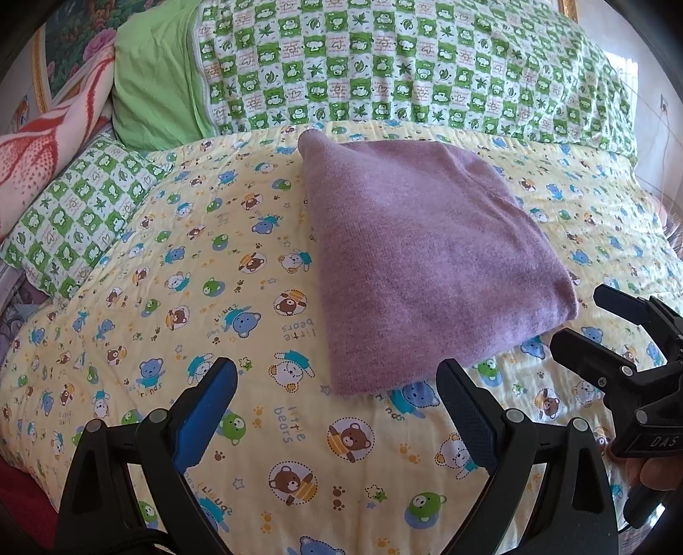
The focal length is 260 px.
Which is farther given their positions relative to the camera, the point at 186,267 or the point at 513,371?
the point at 186,267

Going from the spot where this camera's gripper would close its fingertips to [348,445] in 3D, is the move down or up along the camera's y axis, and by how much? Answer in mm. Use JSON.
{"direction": "down", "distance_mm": 74}

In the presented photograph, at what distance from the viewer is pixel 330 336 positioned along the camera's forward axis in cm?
19.0

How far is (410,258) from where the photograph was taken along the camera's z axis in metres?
0.18

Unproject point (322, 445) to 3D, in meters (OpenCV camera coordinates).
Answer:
(-0.009, 0.109, 0.160)

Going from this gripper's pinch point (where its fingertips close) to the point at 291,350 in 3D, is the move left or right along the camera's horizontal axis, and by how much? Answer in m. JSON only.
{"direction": "left", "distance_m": 0.037}

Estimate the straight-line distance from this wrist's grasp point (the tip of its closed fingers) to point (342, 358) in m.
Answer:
0.05

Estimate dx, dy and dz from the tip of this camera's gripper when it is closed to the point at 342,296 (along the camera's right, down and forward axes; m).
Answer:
(0.005, -0.028, 0.061)

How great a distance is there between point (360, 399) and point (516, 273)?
0.16 metres

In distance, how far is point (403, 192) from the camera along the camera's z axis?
230 millimetres

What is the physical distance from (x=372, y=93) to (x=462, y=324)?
1.507 feet

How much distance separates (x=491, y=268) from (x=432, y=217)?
6.6 cm

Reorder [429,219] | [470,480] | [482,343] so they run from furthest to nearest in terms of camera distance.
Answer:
[429,219]
[482,343]
[470,480]

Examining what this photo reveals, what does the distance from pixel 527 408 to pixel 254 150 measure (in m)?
0.53

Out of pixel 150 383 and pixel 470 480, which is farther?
pixel 150 383

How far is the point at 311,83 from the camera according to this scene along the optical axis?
1.287 ft

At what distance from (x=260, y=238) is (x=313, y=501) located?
0.28m

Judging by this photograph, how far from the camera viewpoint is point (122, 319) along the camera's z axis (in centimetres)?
24.6

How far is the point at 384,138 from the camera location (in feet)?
1.32

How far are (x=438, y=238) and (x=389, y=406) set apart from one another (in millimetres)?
131

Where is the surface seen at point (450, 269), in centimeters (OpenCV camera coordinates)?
(8.6, -1.4, 18.6)

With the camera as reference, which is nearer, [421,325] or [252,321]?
[421,325]

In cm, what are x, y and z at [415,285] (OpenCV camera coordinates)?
(5.7, -0.1, 18.2)

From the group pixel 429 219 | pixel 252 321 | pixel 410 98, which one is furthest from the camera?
pixel 410 98

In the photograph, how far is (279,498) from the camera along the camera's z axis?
0.13 meters

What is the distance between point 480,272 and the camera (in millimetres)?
188

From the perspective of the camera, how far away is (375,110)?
1.422 feet
